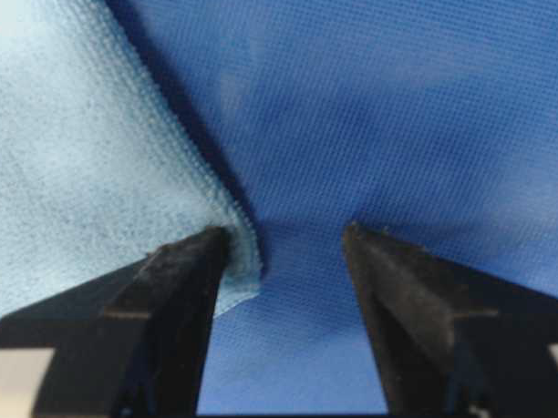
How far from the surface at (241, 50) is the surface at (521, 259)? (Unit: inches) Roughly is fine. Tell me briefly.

The straight-line distance between the surface at (521, 259) and the surface at (241, 50) is 3 in.

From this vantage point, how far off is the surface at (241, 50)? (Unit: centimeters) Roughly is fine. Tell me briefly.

The surface at (241, 50) appears at a camera distance of 15 cm.

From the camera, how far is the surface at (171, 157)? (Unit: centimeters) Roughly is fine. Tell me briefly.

The surface at (171, 157) lies at roughly 15 cm from the camera.

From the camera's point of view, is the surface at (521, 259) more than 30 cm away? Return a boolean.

false

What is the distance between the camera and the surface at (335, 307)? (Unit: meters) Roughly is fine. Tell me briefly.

Along the camera's viewing axis, the surface at (335, 307) is 0.16 m out.

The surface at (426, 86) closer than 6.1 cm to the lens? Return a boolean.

false

